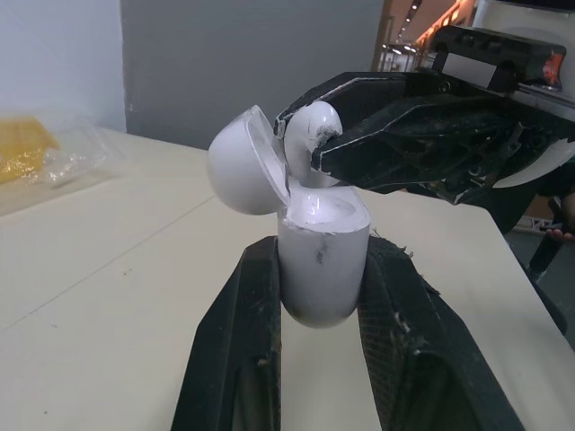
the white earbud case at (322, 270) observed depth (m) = 0.074
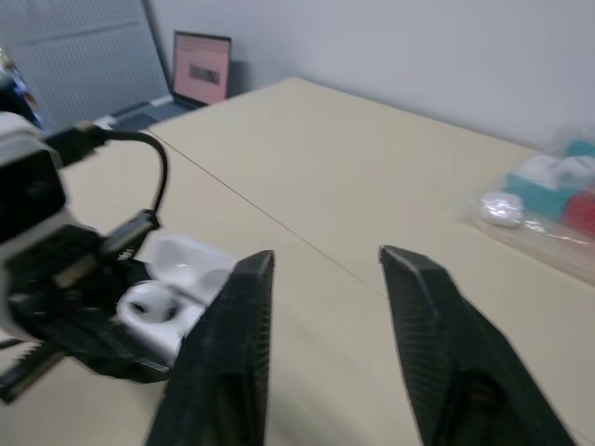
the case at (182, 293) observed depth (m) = 0.168
